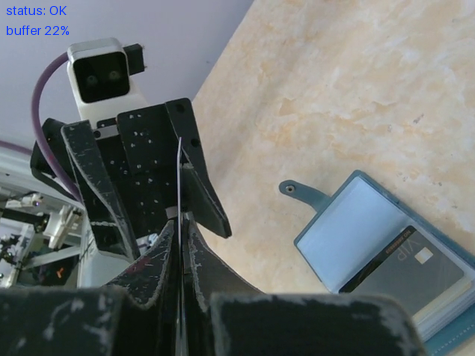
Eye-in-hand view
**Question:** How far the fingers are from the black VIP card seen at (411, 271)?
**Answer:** Estimated at 0.199 m.

